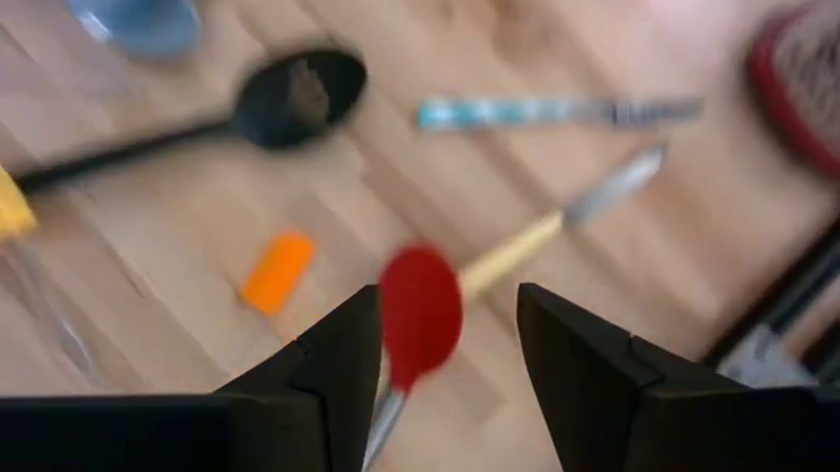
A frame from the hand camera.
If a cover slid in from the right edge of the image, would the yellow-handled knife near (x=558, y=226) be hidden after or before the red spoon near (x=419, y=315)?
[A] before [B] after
[A]
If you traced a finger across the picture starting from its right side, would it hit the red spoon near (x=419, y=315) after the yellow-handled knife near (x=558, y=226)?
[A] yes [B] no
[A]
